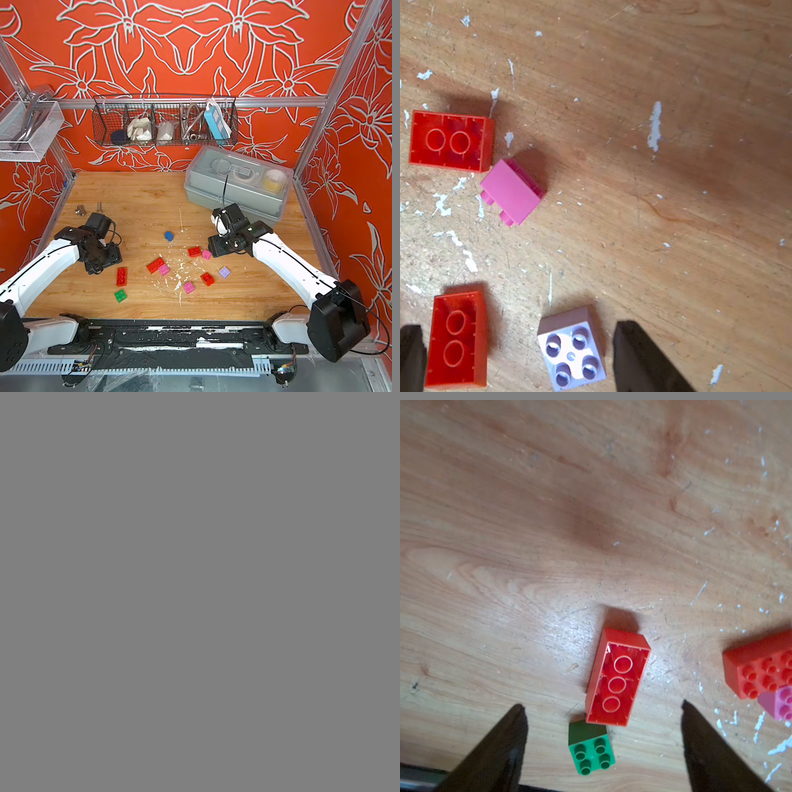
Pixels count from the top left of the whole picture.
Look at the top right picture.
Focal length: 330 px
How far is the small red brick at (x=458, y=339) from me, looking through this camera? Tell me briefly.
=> 201mm, roughly.
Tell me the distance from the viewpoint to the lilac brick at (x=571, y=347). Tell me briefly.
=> 202mm.
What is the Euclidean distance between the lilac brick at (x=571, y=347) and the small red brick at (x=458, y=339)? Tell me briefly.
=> 70mm or so.
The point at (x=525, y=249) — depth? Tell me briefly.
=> Roughly 216mm.
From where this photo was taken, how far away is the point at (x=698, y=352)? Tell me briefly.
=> 227mm from the camera.
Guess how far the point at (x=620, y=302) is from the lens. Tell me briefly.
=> Somewhere near 222mm.
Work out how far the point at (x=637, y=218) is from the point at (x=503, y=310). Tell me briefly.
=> Approximately 104mm.
